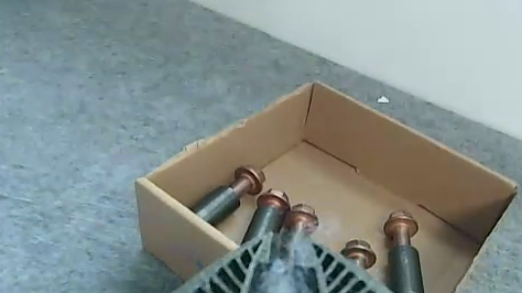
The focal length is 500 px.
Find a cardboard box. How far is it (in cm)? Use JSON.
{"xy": [344, 159], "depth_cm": 36.0}
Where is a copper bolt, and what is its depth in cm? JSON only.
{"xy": [358, 251], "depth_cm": 27.8}
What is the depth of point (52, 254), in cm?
26.3
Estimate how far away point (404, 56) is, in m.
0.455
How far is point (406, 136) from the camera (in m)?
0.321
